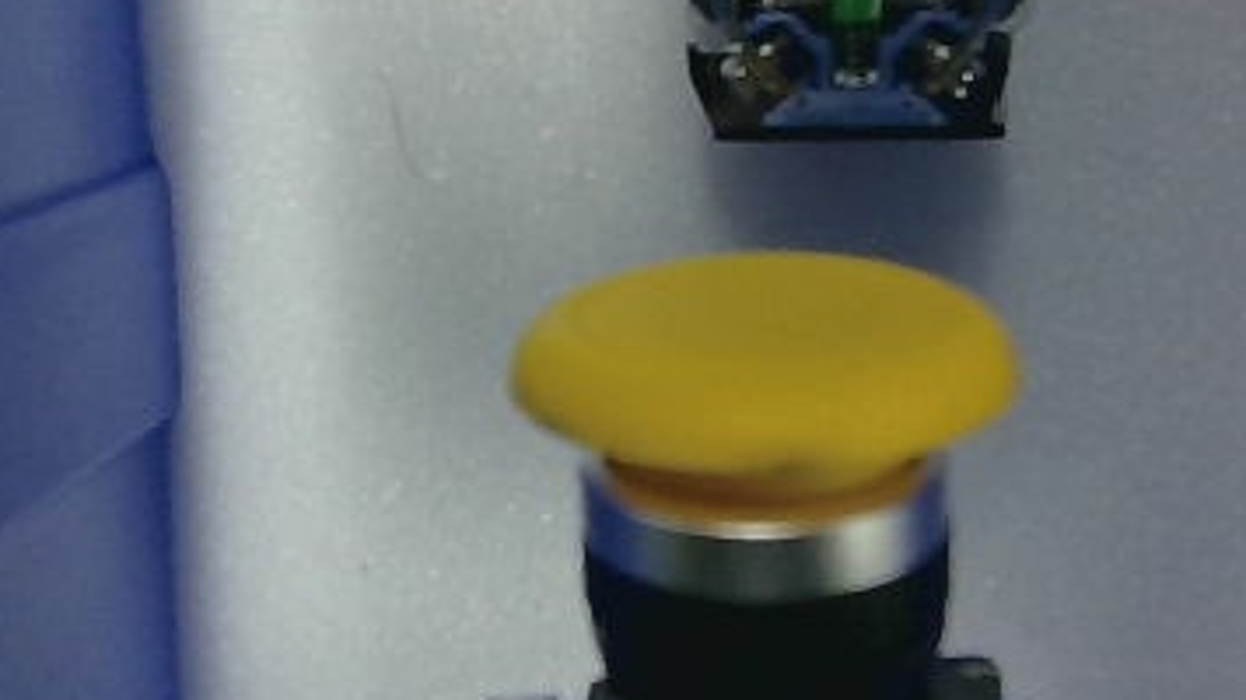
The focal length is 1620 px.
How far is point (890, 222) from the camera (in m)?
0.207
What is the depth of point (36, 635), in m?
0.175
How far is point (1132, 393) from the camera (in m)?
0.210
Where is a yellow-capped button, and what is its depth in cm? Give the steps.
Pixel: (782, 372)
Edge pixels: (516, 376), (1020, 376)
Span in the image = 1020 − 516 = 504 px
Actual span ≈ 4.5 cm
Depth = focal length × actual span / span in the image = 1620 × 4.5 / 504 = 14.5 cm
